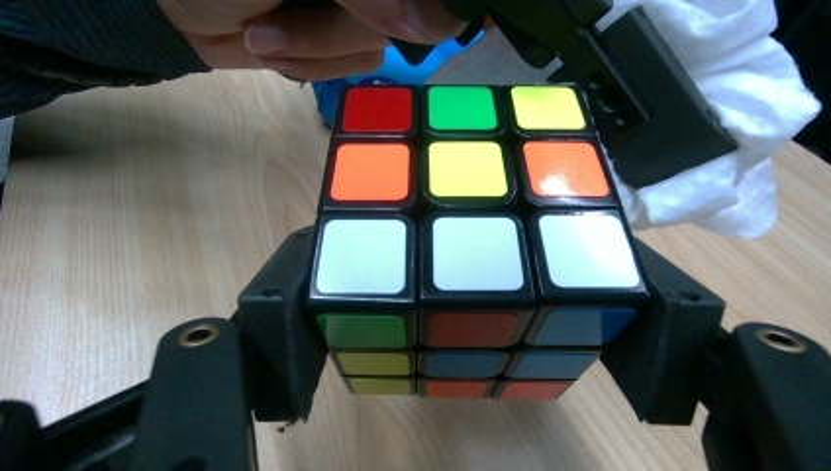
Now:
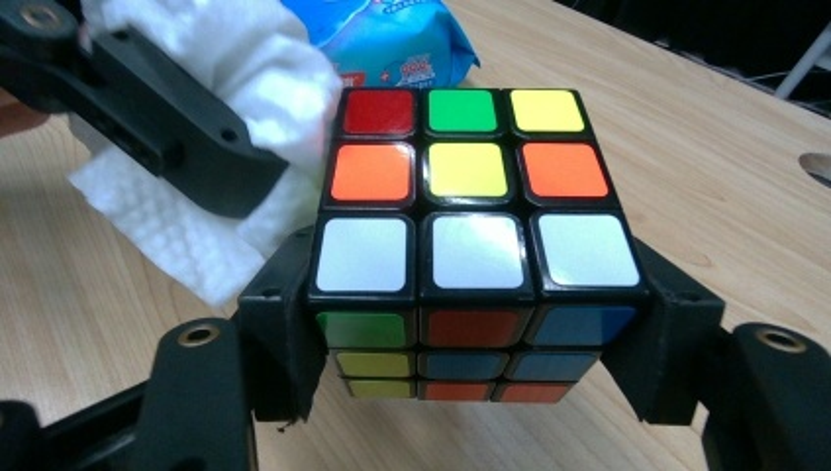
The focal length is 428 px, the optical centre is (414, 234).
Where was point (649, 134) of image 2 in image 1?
[786, 242]
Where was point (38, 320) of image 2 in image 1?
[201, 285]
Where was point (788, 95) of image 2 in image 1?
out of view
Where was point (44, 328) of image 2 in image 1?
[205, 294]
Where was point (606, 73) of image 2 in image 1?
hidden
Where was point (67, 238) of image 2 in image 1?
[230, 213]
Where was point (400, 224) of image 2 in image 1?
moved
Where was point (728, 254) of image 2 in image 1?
out of view
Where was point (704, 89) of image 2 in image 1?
out of view
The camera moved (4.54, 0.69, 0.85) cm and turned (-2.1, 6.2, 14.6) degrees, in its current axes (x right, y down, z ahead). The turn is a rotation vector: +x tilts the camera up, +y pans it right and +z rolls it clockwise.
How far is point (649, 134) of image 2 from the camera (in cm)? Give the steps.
Match in image 1: (786, 242)
Lens distortion: small
Corrected for the turn = (786, 242) rotated by (2.1, -6.2, -14.6) degrees = (702, 145)
Disparity in x = 702 - 649 = 53 px
Pixels from centre = 702 - 414 = 288 px
Depth = (focal length * move right - pixels from centre * move ahead) / disparity = (428 * 4.54 - 288 * 0.85) / 53 = (1943.12 - 244.8) / 53 = 1698.32 / 53 = 32.0 cm
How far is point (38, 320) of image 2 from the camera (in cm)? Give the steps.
Match in image 1: (201, 285)
Lens distortion: small
Corrected for the turn = (201, 285) rotated by (2.1, -6.2, -14.6) degrees = (161, 333)
Disparity in x = 161 - 38 = 123 px
Pixels from centre = 161 - 414 = -253 px
Depth = (focal length * move right - pixels from centre * move ahead) / disparity = (428 * 4.54 - (-253) * 0.85) / 123 = (1943.12 - (-215.05)) / 123 = 2158.17 / 123 = 17.5 cm
